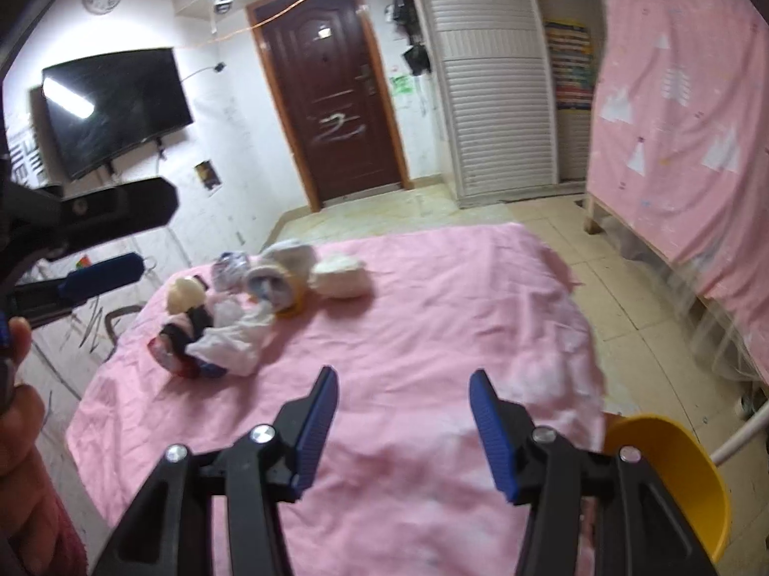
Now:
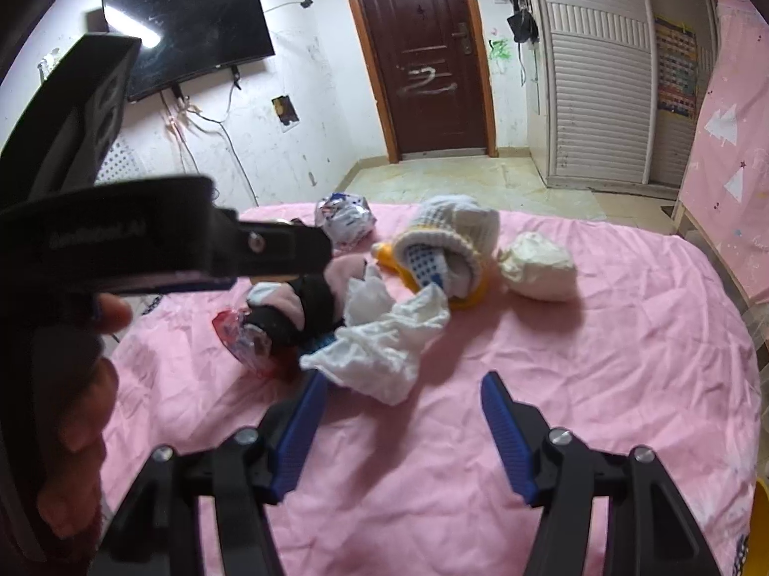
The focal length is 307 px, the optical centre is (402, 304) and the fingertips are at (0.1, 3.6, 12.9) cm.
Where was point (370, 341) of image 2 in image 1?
[224, 334]
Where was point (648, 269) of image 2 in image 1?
[438, 256]
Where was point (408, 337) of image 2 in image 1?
[249, 333]
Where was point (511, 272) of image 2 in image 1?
[310, 282]
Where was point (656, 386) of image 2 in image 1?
[427, 339]
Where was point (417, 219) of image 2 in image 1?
[258, 262]
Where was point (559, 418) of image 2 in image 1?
[341, 369]
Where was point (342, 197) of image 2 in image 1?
[231, 254]
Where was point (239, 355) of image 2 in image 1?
[166, 366]
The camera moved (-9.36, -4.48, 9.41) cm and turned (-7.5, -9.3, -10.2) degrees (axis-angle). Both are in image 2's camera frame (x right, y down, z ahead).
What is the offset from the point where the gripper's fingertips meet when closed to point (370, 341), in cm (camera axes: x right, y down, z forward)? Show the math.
In image 1: (224, 334)
Lens distortion: too large to triangulate
Estimated depth ≈ 14.3 cm
Right of the camera = (x - centre x) × depth / focal length = (370 - 402) × 14.3 / 307 = -1.5 cm
Down from the camera = (y - centre y) × depth / focal length = (341 - 304) × 14.3 / 307 = 1.7 cm
Offset = (right, down, depth) - fingertips = (-1.5, 1.7, 14.3) - (0.1, 3.6, 12.9) = (-1.6, -1.9, 1.4) cm
If I closed now, would that point be between the fingertips? no
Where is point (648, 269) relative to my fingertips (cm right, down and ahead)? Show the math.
In image 1: (438, 256)
Lens distortion: too large to triangulate
Estimated depth ≈ 17.6 cm
Right of the camera ≈ 18.6 cm
Down from the camera ≈ -2.7 cm
Offset = (right, down, depth) - fingertips = (18.6, -2.7, 17.6) - (0.1, 3.6, 12.9) = (18.5, -6.3, 4.7) cm
If I closed now, would that point be between the fingertips? no
